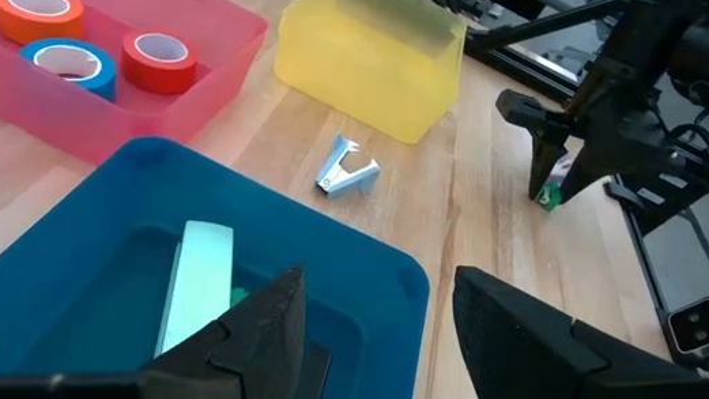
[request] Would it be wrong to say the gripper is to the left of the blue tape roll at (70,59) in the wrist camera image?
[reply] Yes.
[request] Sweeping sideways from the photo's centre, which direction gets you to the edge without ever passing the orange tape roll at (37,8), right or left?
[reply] Right.
